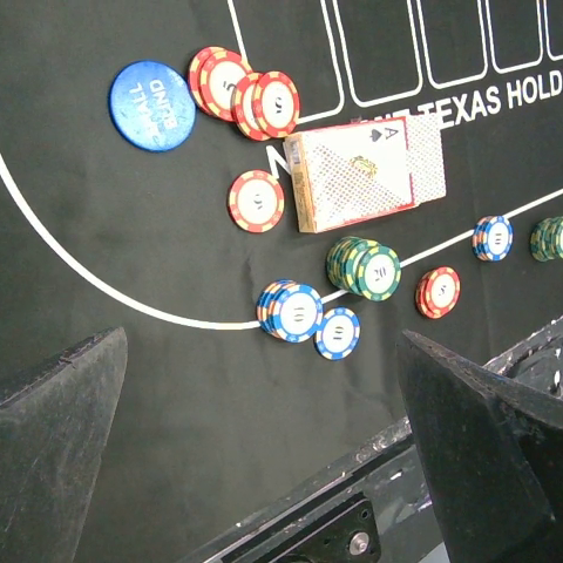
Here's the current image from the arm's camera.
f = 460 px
- Keeping the red-and-cream round chip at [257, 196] where it is, which way must the blue disc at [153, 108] be moved to reach it, right or left?
- right
- Direction in the image for moving the red-and-cream round chip to the blue disc? Answer up or down.
- up
- Is the blue disc wider than a width of 100 mm?
- no
